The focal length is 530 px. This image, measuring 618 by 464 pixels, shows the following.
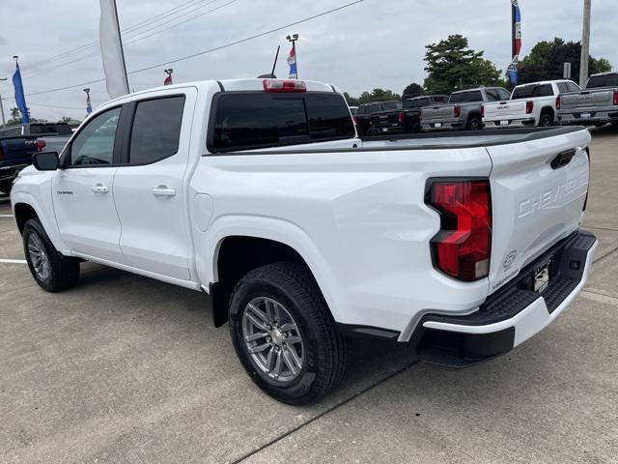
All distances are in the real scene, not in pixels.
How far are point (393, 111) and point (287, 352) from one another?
1720cm

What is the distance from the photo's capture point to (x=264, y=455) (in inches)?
101

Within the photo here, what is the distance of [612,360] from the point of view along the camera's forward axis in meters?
3.19

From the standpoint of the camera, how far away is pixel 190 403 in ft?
10.0

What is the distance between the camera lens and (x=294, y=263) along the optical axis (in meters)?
2.89

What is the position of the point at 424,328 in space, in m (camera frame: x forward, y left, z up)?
(2.24, -0.49, -0.41)

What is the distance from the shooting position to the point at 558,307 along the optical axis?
8.64 ft

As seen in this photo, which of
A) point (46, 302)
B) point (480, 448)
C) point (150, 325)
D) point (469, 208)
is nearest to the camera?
point (469, 208)

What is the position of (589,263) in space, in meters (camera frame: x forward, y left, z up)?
(3.04, -1.62, -0.18)

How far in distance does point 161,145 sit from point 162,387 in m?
1.57

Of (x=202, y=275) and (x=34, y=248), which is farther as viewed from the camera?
(x=34, y=248)

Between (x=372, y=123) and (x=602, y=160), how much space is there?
9380 mm

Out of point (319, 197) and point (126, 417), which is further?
point (126, 417)

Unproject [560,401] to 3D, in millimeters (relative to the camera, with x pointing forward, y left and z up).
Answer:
(2803, -1339, -902)

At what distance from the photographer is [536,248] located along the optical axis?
8.68 ft

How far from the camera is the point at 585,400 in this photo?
2.79 metres

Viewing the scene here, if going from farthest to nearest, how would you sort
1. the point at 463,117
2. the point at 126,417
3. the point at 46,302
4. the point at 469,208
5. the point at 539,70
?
the point at 539,70
the point at 463,117
the point at 46,302
the point at 126,417
the point at 469,208

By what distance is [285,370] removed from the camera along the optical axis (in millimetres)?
2984

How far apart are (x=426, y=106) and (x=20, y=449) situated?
690 inches

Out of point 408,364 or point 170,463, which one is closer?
point 170,463

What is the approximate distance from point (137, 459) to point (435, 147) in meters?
2.05

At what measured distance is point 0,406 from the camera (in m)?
3.18

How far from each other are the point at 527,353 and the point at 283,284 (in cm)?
172
